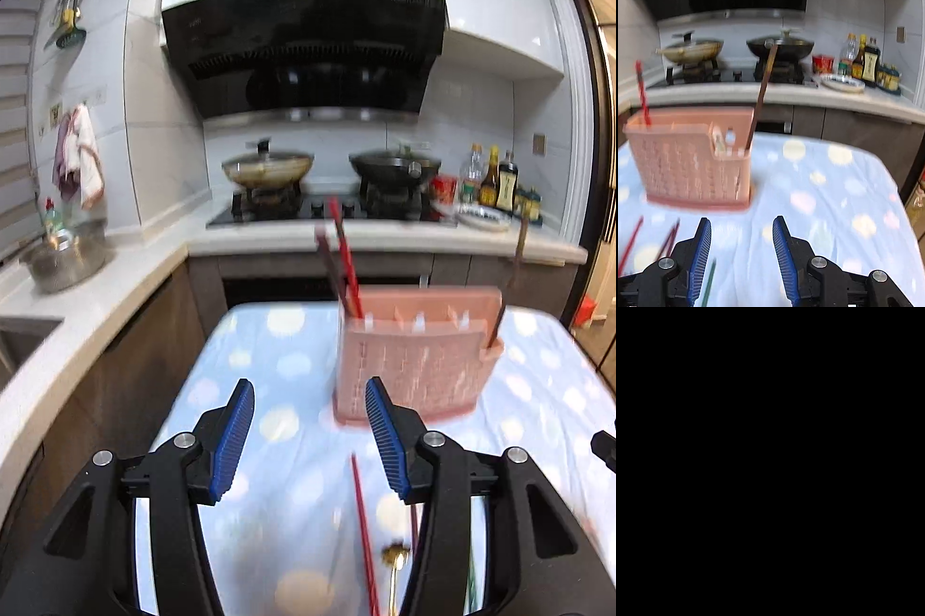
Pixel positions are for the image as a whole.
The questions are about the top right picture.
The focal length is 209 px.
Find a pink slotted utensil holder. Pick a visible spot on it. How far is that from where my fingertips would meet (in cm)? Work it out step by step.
Where the fingertips would meet: pixel (743, 230), depth ≈ 12.9 cm
Pink slotted utensil holder: pixel (690, 162), depth ≈ 27.7 cm
Ahead = object depth - fingertip depth = 27.7 - 12.9 = 14.8 cm
Right of the fingertips ≈ -7.0 cm
Down from the fingertips ≈ -5.1 cm
Straight-line distance = √(ahead² + right² + down²) = √(14.8² + (-7.0)² + (-5.1)²) = 17.1 cm
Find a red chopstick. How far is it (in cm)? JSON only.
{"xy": [642, 94], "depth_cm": 29.8}
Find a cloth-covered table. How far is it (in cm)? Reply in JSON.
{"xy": [841, 188], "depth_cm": 36.9}
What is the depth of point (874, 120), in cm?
68.1
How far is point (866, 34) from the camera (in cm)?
89.7
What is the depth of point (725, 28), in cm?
104.3
